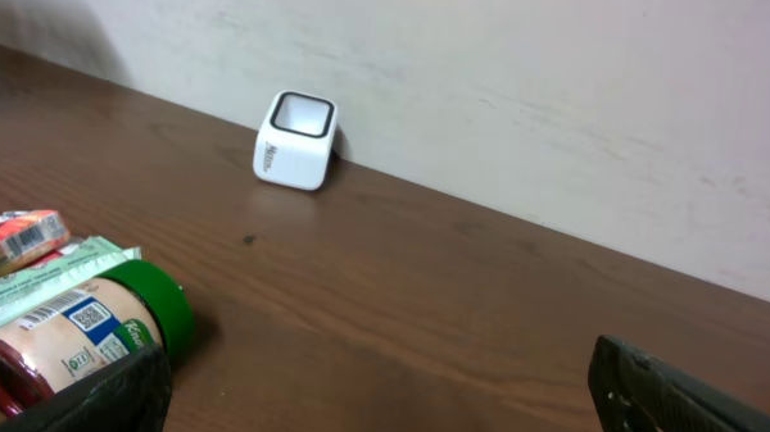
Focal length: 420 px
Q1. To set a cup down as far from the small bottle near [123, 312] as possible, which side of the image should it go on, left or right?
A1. right

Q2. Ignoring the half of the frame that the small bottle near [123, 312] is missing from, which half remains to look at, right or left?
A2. left

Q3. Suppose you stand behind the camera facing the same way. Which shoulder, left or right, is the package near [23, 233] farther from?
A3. right

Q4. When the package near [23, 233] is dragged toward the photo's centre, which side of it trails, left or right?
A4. left

